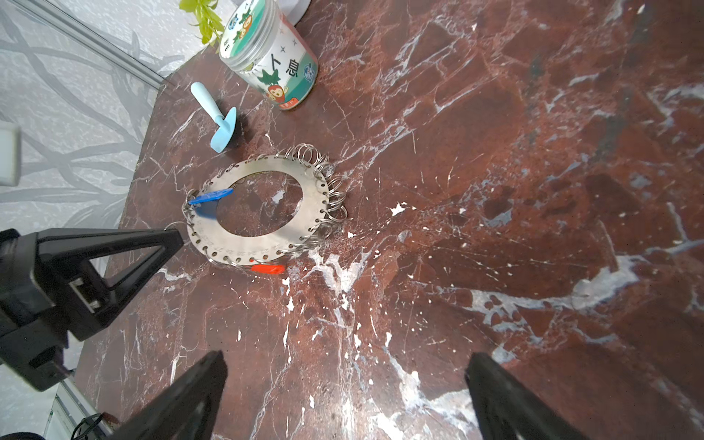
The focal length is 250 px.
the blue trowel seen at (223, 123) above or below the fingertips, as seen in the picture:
above
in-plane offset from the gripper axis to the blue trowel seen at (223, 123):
left 19.2 centimeters / up 3.9 centimeters
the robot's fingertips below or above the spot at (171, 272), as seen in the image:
below
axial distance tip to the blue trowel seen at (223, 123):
37.7 centimeters
